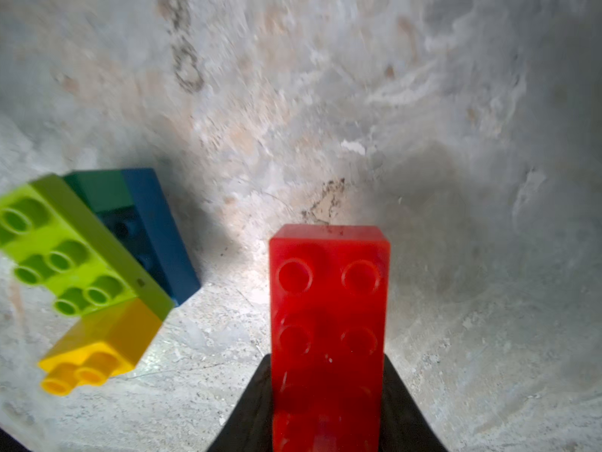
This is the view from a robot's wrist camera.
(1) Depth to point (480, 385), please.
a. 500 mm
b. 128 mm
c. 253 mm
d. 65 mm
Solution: b
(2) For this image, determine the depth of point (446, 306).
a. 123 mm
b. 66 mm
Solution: a
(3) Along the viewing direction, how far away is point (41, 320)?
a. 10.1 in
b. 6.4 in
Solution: b
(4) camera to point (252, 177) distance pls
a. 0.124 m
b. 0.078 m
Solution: a
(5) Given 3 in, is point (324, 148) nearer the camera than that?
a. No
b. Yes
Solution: a
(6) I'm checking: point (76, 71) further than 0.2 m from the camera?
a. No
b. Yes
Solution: a
